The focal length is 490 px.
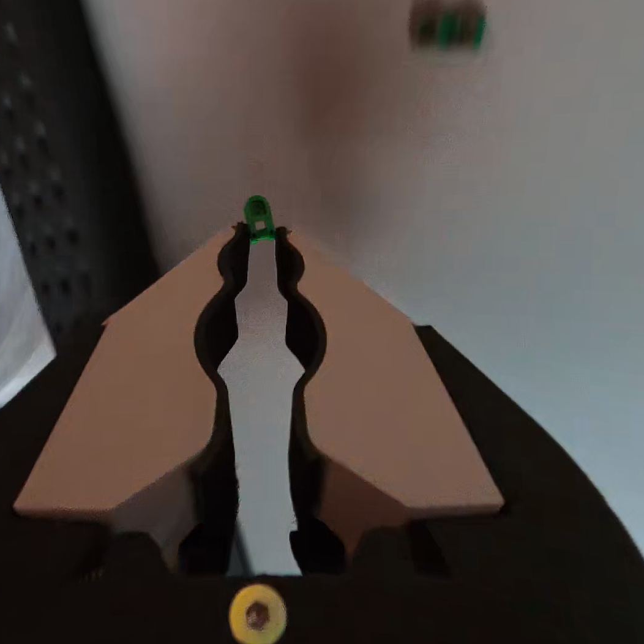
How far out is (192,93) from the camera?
0.577 ft

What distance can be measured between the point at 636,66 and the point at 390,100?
0.186 feet

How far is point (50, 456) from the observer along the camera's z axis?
0.069m

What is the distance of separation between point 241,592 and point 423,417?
1.49 inches

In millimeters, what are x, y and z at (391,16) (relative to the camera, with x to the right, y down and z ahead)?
(19, -85, 131)

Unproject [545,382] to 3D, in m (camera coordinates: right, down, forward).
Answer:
(0.059, 0.015, 0.144)

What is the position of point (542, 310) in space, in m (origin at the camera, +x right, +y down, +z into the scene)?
(0.057, -0.004, 0.138)

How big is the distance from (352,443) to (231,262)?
5.9 centimetres

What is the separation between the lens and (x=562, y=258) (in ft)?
0.429

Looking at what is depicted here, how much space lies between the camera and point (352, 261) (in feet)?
0.537

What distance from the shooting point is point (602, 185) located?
0.121 m

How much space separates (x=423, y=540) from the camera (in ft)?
0.217

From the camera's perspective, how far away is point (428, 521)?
0.068m

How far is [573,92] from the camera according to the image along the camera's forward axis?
4.62 inches

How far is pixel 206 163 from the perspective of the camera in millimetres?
183
